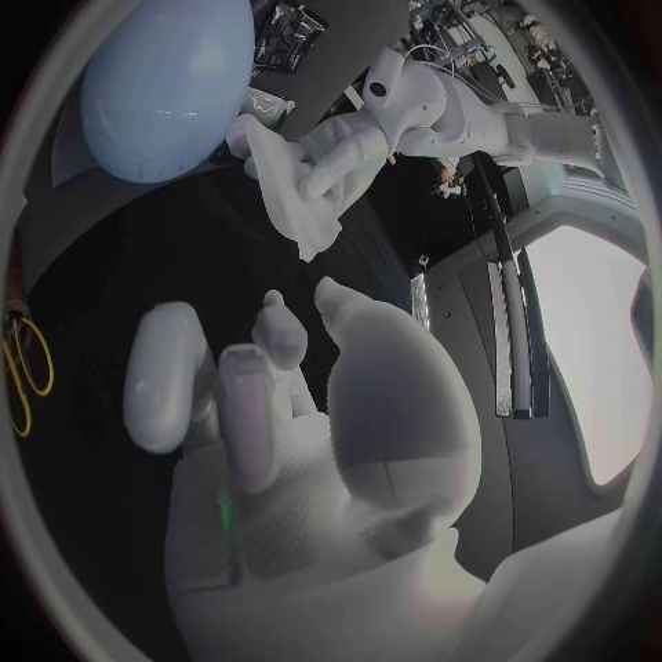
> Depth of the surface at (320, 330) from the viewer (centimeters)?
about 95 centimeters
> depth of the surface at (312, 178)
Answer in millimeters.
about 144 millimeters
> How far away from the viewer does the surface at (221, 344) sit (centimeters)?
about 57 centimeters
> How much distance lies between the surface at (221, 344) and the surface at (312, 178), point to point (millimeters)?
about 568 millimeters
